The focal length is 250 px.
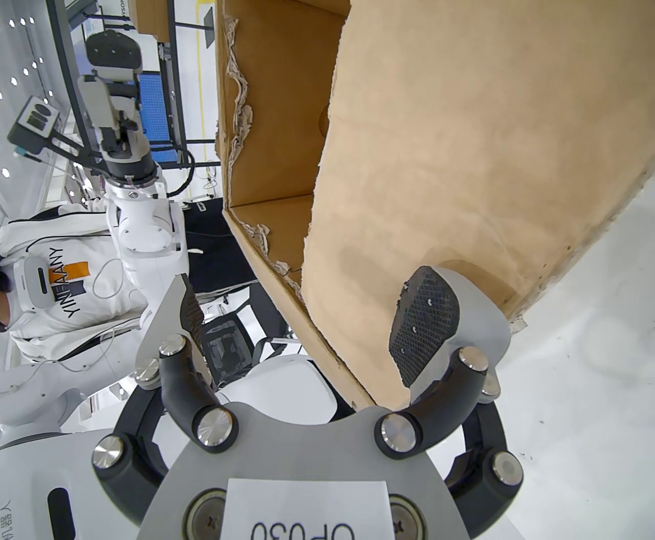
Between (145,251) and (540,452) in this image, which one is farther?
(145,251)

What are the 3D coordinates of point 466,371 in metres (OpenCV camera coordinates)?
(0.047, 0.034, 0.072)

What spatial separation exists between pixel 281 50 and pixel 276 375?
55.0cm

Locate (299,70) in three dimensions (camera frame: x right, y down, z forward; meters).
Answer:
(-0.015, -0.206, 0.257)

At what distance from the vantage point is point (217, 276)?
38.69 inches

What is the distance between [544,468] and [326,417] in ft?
1.19

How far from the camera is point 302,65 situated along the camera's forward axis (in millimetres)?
254

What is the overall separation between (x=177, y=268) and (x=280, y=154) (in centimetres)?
28.8

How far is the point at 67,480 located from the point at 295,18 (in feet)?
2.01

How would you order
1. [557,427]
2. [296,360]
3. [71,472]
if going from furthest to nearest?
[296,360] > [71,472] > [557,427]

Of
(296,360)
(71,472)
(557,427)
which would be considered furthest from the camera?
(296,360)

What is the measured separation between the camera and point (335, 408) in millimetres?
506

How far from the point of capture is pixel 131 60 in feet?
0.88

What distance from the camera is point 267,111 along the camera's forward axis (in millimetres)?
269

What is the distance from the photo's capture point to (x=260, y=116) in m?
0.27

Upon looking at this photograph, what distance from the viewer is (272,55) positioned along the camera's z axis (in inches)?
9.23

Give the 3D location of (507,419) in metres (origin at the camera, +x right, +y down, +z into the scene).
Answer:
(0.213, 0.172, 0.246)

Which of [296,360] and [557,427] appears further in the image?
[296,360]

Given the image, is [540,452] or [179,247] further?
[179,247]

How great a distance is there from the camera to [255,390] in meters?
0.51

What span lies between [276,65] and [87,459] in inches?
22.37

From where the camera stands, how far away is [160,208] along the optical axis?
37.3 centimetres

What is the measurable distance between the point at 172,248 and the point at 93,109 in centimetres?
22.0
